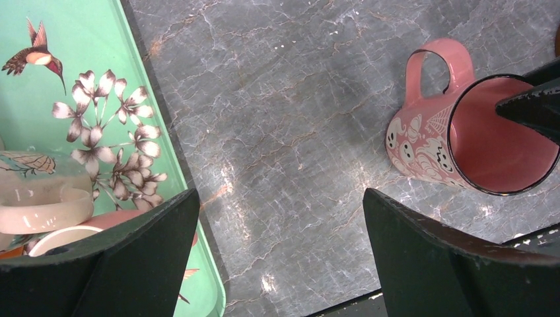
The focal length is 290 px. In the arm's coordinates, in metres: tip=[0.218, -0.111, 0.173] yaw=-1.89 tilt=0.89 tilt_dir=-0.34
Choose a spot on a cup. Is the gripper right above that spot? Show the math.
Cup: pixel (475, 139)
Spot straight below the gripper: (277, 178)
Error right in the picture ≈ 0.182 m
Error up in the picture ≈ 0.038 m
Picture right, in the arm's axes = (cos(yaw), sin(yaw)) = (cos(-1.89), sin(-1.89)) = (-0.314, -0.949)
Picture up, in the arm's axes = (-sin(yaw), cos(yaw)) = (0.949, -0.314)
Move = error right × picture right + error up × picture up = 0.182 × (-0.314, -0.949) + 0.038 × (0.949, -0.314) = (-0.021, -0.185) m
Target = tip + move = (0.218, -0.111) + (-0.021, -0.185) = (0.197, -0.296) m
Distance to move = √((-0.021)² + (-0.185)²) = 0.186 m
Lined up (within 0.02 m)? 0.186 ≥ 0.02, so no
